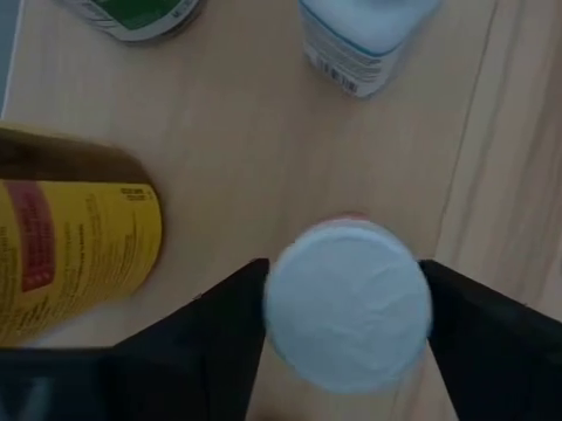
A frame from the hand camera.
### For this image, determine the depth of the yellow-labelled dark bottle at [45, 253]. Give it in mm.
97 millimetres

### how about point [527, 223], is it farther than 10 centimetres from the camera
yes

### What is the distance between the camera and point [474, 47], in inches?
5.7 inches

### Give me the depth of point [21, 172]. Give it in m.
0.100 metres

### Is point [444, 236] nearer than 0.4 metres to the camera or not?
yes

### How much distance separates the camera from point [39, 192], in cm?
10.1 centimetres

